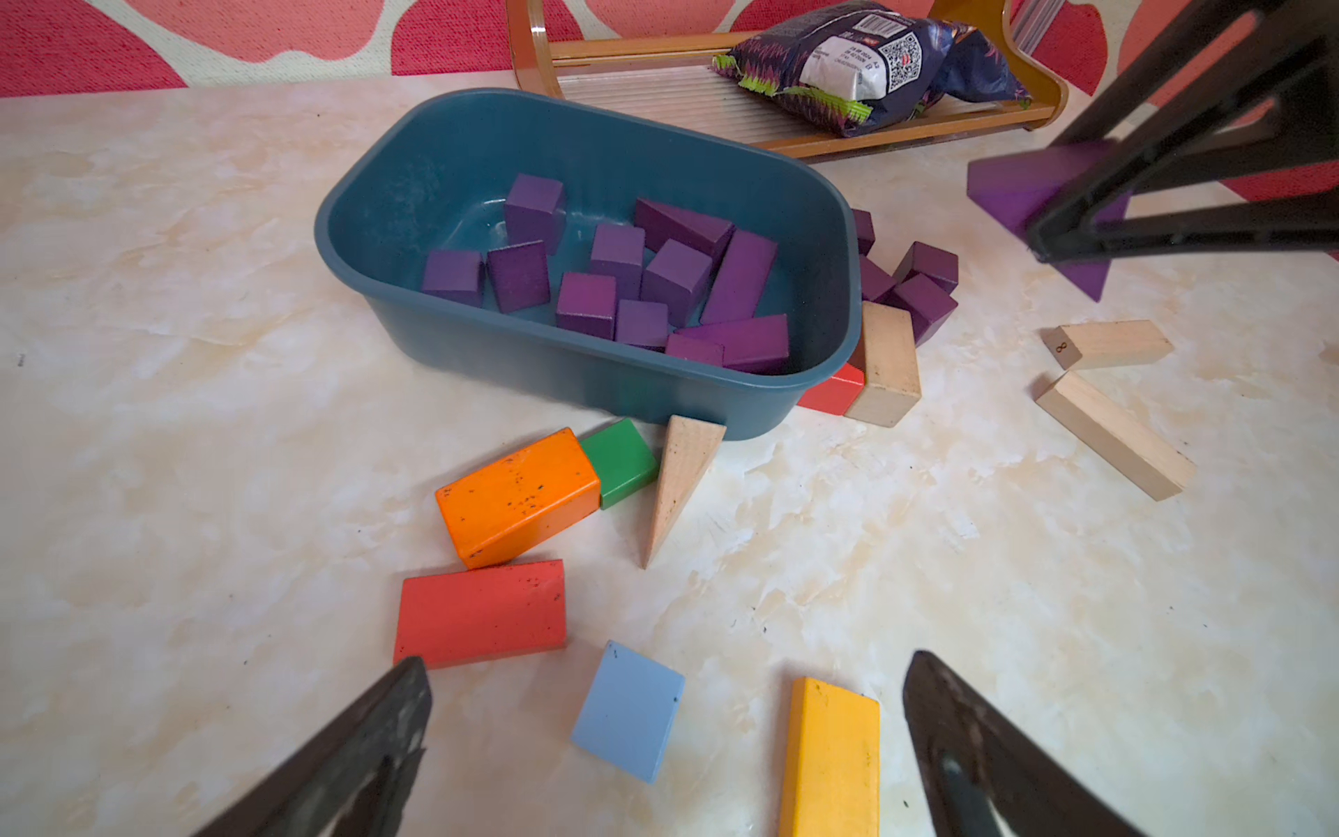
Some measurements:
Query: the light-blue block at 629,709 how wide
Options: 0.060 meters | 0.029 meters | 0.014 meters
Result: 0.029 meters
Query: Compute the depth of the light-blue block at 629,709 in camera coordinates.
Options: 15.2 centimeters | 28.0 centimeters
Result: 15.2 centimeters
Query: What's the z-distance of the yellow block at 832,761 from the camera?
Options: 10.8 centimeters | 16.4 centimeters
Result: 16.4 centimeters
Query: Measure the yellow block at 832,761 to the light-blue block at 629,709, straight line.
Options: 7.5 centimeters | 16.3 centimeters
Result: 7.5 centimeters
